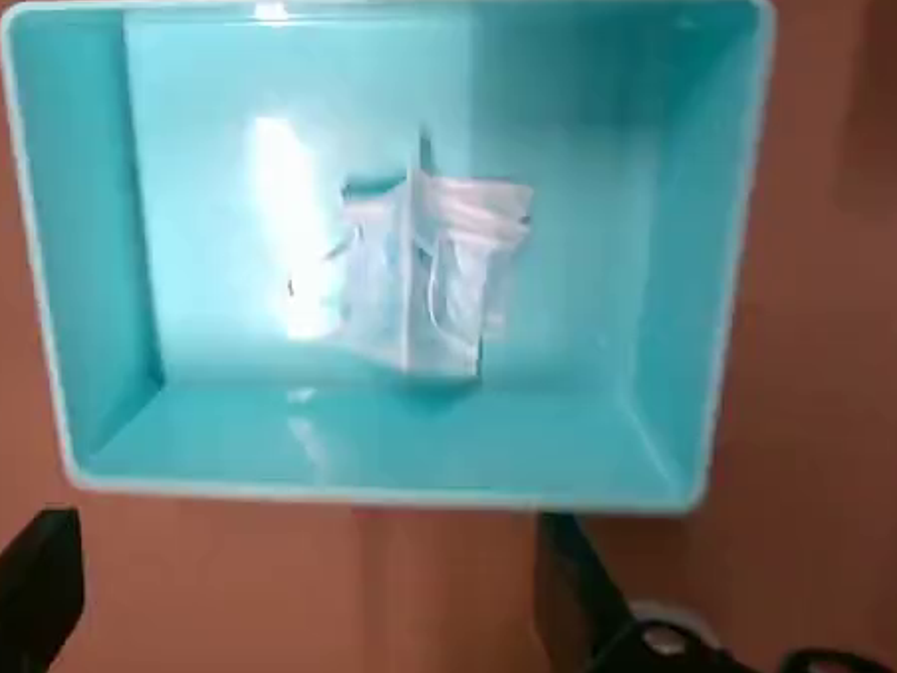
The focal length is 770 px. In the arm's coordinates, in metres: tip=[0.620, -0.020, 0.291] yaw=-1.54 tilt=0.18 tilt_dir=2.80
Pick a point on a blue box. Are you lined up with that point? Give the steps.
Blue box: at (78, 306)
Spot straight below the gripper: (384, 210)
Gap right in the image ~ -0.158 m
Gap up in the image ~ -0.040 m
Image right, in the arm's axes = (cos(yaw), sin(yaw)) = (cos(-1.54), sin(-1.54)) = (0.031, -1.000)
Image up, in the arm's axes = (-sin(yaw), cos(yaw)) = (1.000, 0.031)
Move = gap right * image right + gap up * image up = -0.158 * (0.031, -1.000) + (-0.040) * (1.000, 0.031) = (-0.045, 0.157) m
Target = tip + move = (0.620, -0.020) + (-0.045, 0.157) = (0.575, 0.137) m
Length of the move = sqrt((-0.045)**2 + 0.157**2) = 0.163 m
Lined up (within 0.02 m)? 0.163 >= 0.02, so no
